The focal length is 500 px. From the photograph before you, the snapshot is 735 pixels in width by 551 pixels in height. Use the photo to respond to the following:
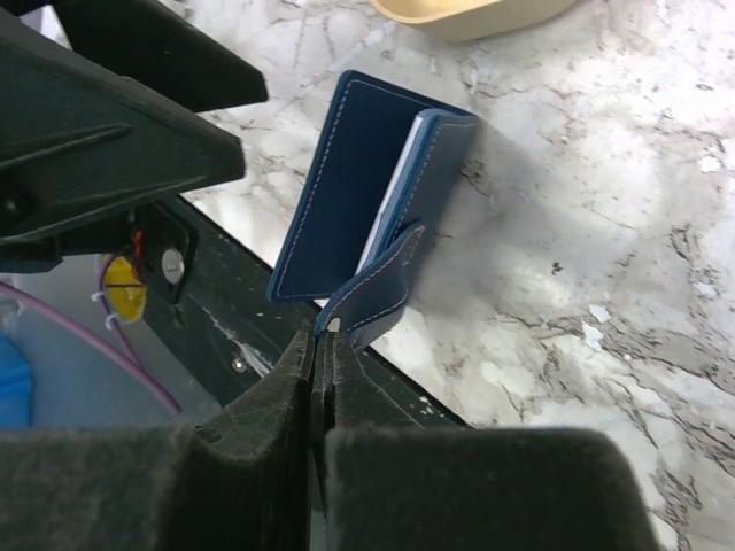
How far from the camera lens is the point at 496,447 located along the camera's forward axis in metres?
0.03

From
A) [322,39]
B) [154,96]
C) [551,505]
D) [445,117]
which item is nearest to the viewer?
[551,505]

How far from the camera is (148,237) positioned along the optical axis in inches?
16.25

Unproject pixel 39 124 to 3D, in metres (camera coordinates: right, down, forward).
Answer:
(-0.096, -0.044, 0.140)

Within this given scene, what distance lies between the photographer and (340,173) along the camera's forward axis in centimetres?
20.5

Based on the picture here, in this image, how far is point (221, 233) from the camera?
364 millimetres

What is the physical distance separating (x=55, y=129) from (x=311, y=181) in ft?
0.30

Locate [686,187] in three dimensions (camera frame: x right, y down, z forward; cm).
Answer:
(11.7, -3.2, 18.8)

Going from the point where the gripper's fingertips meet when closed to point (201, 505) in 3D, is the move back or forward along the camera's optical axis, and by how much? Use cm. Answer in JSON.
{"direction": "back", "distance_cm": 11.1}

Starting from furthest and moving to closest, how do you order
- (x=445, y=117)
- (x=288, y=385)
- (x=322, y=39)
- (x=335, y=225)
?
1. (x=322, y=39)
2. (x=335, y=225)
3. (x=445, y=117)
4. (x=288, y=385)

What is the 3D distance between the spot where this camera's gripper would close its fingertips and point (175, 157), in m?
0.07

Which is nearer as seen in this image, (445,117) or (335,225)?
(445,117)

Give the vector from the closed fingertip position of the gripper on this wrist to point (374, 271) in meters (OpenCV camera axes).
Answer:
(0.016, -0.021, 0.017)

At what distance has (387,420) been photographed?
0.08 meters

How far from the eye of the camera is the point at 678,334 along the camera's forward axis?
0.638ft

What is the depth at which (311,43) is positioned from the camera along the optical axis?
0.29m

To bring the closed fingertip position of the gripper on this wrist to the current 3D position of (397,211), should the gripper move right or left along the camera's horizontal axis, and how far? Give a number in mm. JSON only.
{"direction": "right", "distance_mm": 25}

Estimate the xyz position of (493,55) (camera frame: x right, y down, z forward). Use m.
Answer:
(0.056, -0.099, 0.225)

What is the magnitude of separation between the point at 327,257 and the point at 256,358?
15.6 centimetres

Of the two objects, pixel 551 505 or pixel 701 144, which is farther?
pixel 701 144

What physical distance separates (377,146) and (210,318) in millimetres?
224

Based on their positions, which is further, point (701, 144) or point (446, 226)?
point (446, 226)

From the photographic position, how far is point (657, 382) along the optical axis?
7.88 inches

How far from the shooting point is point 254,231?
0.34 m

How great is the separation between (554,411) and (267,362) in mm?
194

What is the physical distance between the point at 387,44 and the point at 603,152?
12.2 cm

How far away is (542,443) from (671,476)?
0.21 meters
